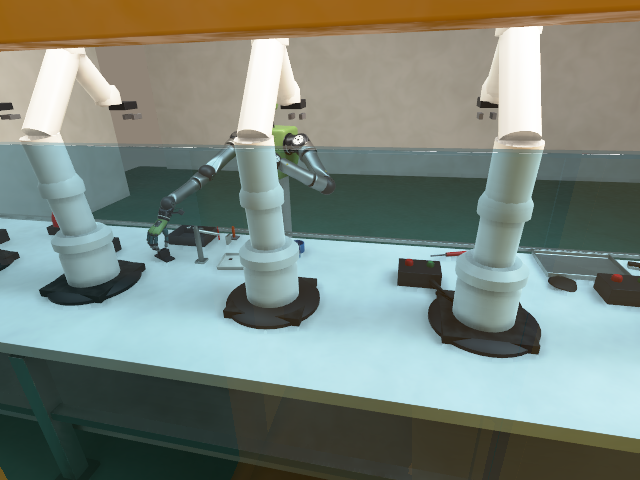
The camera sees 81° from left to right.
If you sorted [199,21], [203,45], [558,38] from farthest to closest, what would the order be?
[203,45]
[558,38]
[199,21]

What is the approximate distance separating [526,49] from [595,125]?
5.613 meters

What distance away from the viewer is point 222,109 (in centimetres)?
650.4

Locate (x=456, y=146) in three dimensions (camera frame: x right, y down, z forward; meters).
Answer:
(2.151, -1.473, 5.932)

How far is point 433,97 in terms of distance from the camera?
572.1cm

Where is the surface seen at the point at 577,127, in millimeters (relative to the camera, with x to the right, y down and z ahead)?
(3743, -1635, 5473)

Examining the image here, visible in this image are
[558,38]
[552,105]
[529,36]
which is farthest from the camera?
[552,105]

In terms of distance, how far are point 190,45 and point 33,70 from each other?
269.3cm

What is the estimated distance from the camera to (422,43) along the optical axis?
5.467 meters

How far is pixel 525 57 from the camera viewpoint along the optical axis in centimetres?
106.4

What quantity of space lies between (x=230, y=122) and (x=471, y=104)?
3.943 metres

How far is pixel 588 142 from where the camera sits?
552.0cm

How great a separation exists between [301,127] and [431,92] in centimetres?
212.5

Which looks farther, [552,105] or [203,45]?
[203,45]

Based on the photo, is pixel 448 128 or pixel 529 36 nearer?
pixel 529 36

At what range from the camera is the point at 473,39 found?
17.432 ft

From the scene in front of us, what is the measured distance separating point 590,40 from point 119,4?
6.624m

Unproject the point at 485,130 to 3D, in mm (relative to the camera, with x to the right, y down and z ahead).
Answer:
(2528, -1672, 5750)

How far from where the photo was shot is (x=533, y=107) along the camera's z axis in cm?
103.0

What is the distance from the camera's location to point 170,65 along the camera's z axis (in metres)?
6.390

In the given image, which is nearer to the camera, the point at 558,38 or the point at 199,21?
the point at 199,21

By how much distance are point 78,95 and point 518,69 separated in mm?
5207

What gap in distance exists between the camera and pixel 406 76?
18.651 feet
